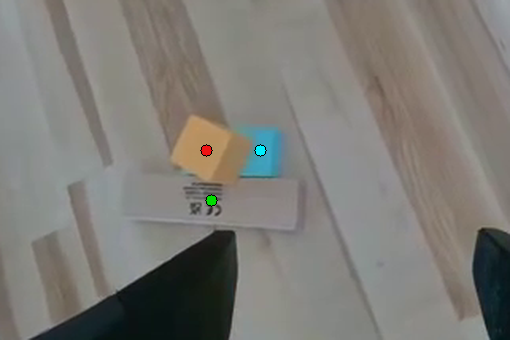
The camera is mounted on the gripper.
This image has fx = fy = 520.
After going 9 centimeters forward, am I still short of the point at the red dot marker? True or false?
True
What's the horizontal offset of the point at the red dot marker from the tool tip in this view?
Left by 6.8 centimeters
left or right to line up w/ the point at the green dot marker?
Left
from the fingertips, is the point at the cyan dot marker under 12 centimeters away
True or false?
False
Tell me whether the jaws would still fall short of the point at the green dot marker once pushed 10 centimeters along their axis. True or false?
True
